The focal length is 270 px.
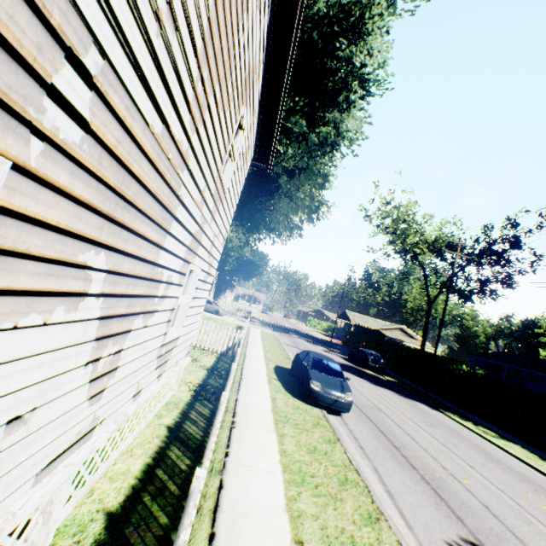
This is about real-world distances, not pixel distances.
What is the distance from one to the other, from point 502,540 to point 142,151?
9.33 metres

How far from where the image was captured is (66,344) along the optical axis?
7.53 ft

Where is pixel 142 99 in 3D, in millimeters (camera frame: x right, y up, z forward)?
(-1115, 1488, 2340)

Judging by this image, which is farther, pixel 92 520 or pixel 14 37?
pixel 92 520

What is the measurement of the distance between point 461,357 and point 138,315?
94963mm

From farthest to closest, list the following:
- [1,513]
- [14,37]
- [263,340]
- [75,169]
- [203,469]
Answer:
[263,340] > [203,469] > [1,513] > [75,169] > [14,37]

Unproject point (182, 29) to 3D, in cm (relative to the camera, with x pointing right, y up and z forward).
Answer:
(-87, 234, 262)

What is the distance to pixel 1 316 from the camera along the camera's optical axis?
1.62m

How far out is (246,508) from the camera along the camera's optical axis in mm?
4285

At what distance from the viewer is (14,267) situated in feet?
5.27

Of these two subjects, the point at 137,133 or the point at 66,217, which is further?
the point at 137,133

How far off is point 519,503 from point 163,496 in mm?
9394

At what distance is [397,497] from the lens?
19.6ft

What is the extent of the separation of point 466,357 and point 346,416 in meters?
82.0

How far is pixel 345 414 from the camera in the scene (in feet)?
34.8

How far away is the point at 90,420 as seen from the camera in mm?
3146

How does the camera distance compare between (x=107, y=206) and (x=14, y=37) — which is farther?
(x=107, y=206)

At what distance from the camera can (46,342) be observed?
2059mm

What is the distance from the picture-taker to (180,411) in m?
6.94

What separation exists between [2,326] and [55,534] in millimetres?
3241

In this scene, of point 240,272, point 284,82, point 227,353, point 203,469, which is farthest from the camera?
point 240,272

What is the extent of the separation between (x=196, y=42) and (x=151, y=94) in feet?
3.57

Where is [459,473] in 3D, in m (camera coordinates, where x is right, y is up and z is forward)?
(5.61, -6.02, 8.22)
